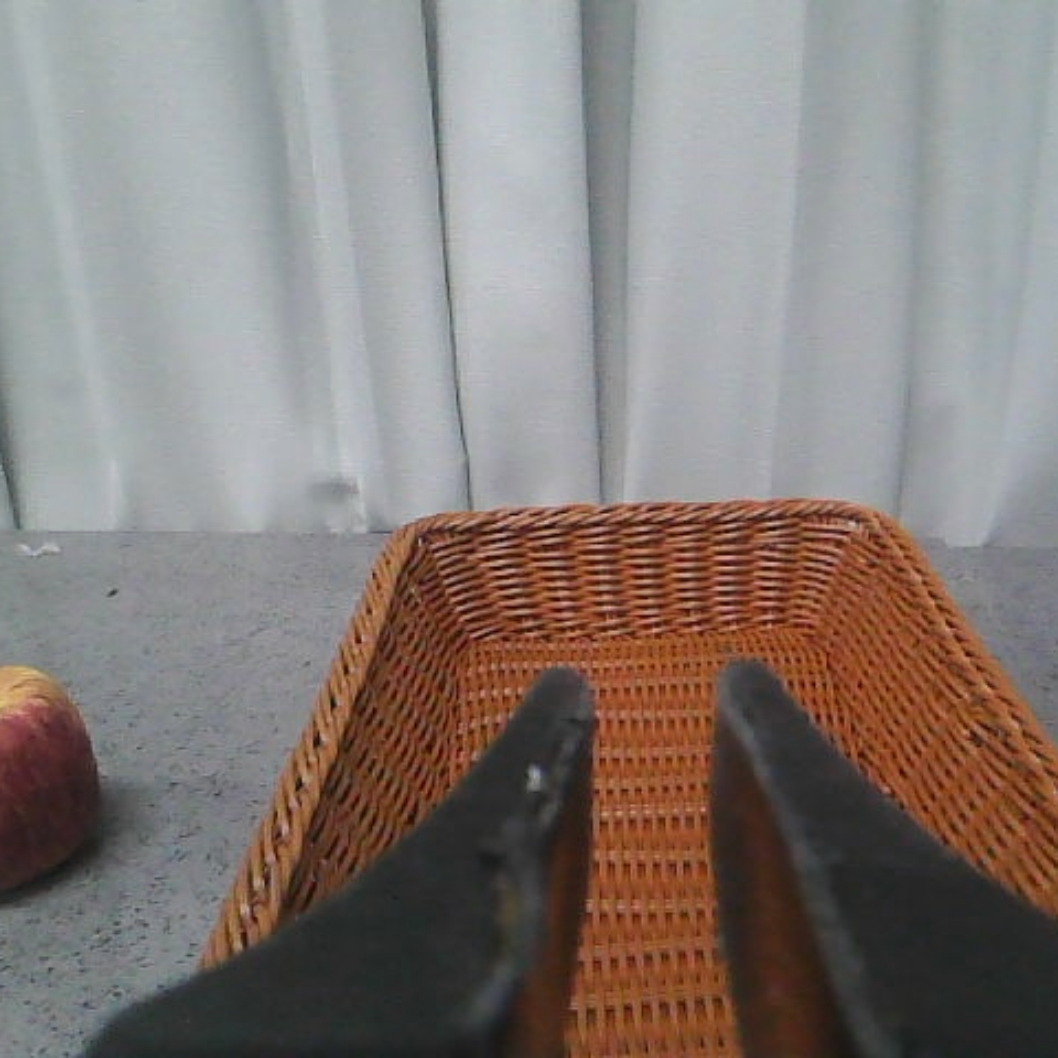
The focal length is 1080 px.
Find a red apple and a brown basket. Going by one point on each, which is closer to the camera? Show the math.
Red apple: pixel (18, 759), depth ≈ 36.1 cm
Brown basket: pixel (640, 596), depth ≈ 53.1 cm
Depths: 36.1 < 53.1
Closer: red apple
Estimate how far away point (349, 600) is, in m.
0.589
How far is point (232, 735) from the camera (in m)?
0.472
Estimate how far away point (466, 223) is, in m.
0.594
